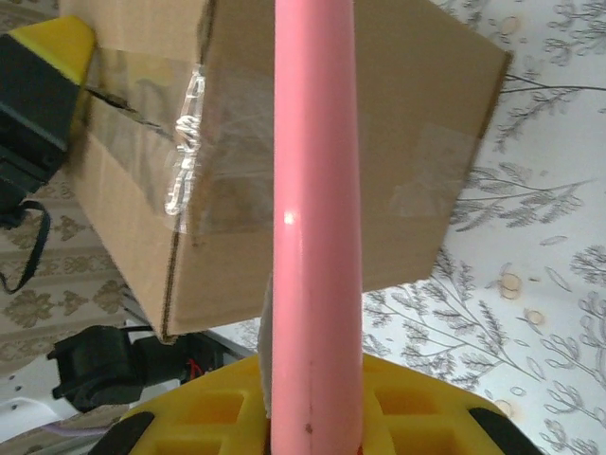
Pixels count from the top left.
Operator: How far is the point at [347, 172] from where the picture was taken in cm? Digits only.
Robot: 5.3
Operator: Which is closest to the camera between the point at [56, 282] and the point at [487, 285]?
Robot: point at [487, 285]
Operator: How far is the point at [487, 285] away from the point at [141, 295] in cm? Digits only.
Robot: 17.5
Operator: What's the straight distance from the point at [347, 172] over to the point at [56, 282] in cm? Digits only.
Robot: 79.0
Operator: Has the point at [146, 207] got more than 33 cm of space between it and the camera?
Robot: nope
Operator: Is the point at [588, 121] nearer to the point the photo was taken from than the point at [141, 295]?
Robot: nope
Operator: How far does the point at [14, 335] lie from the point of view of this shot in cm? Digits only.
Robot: 63.9
